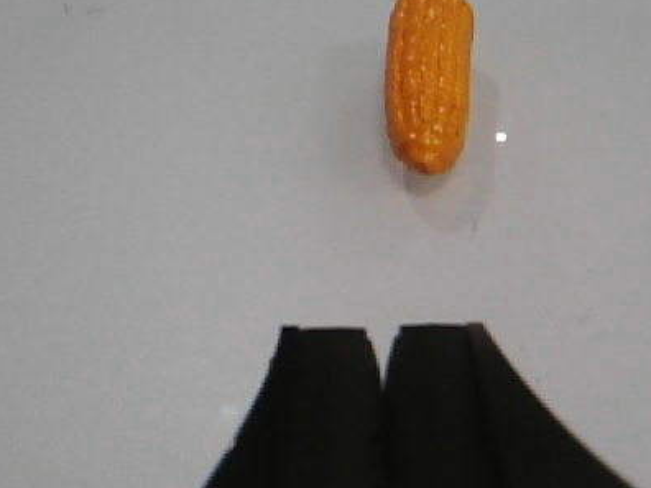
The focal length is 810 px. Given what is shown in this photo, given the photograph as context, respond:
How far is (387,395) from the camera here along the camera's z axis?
0.336ft

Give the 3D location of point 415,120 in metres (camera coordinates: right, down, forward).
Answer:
(0.040, -0.055, 0.357)

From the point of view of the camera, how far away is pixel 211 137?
420 mm

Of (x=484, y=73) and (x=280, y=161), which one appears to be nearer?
(x=280, y=161)

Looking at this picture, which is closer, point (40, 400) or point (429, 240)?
point (40, 400)

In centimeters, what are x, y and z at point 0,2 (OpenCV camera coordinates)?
(-22.5, -16.8, 56.7)

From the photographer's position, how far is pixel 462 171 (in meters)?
0.38

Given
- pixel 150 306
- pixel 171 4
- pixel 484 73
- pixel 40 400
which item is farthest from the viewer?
pixel 171 4

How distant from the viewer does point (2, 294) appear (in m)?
0.35

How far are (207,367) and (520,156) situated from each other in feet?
0.58

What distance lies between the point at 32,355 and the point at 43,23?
0.29 meters

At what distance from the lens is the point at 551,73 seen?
0.43 m

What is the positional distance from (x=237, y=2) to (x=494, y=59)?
186 millimetres

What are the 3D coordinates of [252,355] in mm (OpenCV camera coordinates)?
(-27, 41, 311)

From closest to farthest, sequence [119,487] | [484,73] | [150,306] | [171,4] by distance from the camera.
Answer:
[119,487] → [150,306] → [484,73] → [171,4]

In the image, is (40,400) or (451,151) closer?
(40,400)

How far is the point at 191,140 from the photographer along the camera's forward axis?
1.374 feet

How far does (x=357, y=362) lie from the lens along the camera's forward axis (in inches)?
4.23

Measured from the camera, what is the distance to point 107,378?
0.31m

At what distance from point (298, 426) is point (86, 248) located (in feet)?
0.96

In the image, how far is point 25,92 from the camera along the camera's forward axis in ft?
1.54

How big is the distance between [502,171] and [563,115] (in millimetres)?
55

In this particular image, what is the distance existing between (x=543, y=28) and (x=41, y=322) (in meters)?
0.32
